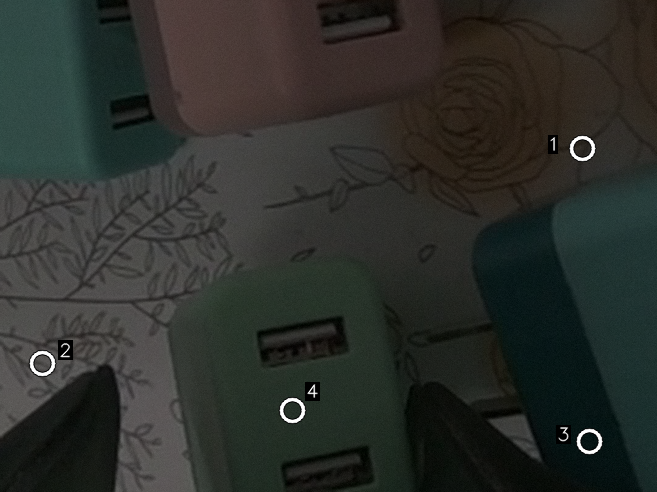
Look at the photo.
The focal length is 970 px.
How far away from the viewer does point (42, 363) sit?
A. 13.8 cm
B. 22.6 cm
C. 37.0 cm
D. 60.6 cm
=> B
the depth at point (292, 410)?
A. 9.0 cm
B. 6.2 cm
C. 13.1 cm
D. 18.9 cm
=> C
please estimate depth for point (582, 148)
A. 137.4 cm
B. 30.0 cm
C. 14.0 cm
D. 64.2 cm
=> C
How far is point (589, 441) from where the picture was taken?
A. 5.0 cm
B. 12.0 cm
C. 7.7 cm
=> B
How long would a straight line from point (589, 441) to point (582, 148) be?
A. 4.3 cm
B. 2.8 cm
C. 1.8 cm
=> A
